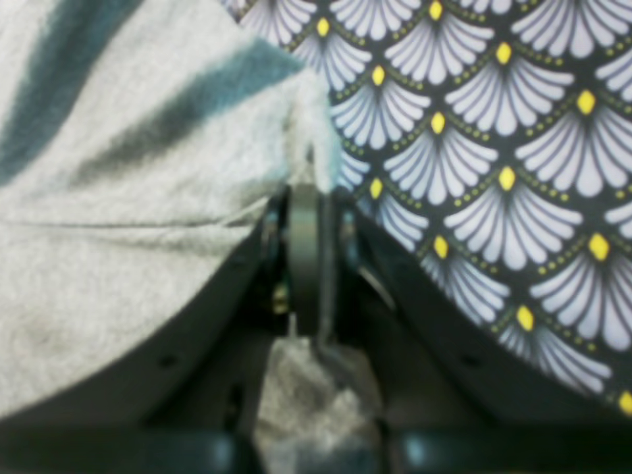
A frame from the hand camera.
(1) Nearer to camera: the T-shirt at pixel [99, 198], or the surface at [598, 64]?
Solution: the surface at [598, 64]
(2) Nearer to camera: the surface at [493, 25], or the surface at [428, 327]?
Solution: the surface at [428, 327]
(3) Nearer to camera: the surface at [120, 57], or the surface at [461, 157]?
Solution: the surface at [461, 157]
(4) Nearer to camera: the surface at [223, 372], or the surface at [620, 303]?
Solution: the surface at [223, 372]
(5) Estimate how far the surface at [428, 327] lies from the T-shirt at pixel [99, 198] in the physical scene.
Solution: 135 mm
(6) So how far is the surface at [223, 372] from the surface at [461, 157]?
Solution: 90 mm
